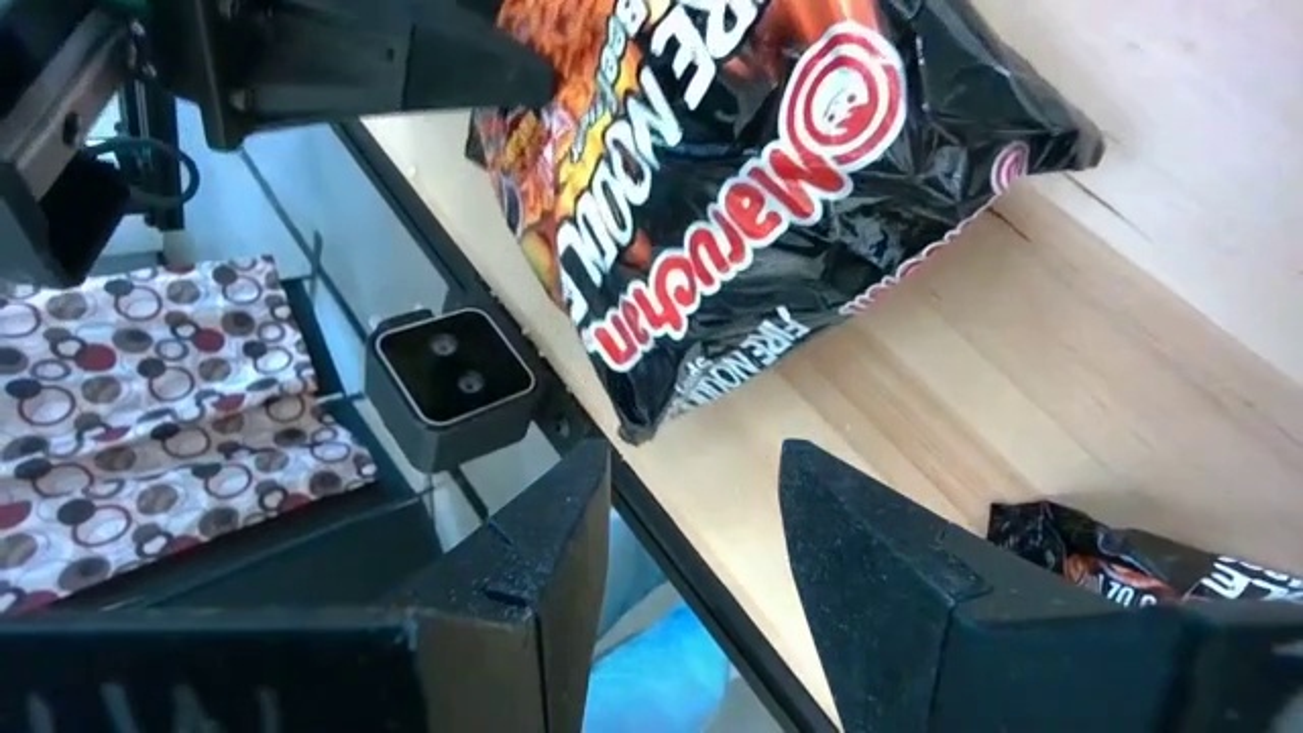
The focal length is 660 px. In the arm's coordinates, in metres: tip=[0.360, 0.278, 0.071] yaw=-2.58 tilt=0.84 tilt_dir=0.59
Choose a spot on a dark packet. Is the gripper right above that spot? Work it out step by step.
Dark packet: at (1128, 562)
Where the gripper would land: (902, 373)
Gap right in the picture ≈ 0.051 m
Gap up in the picture ≈ -0.016 m
Picture right, in the arm's axes = (cos(yaw), sin(yaw)) = (cos(-2.58), sin(-2.58)) = (-0.846, -0.533)
Picture up, in the arm's axes = (-sin(yaw), cos(yaw)) = (0.533, -0.846)
Move = gap right * picture right + gap up * picture up = 0.051 * (-0.846, -0.533) + (-0.016) * (0.533, -0.846) = (-0.052, -0.014) m
Target = tip + move = (0.360, 0.278) + (-0.052, -0.014) = (0.308, 0.264) m
Length of the move = sqrt((-0.052)^2 + (-0.014)^2) = 0.054 m
Lined up (within 0.02 m)? 0.054 >= 0.02, so no
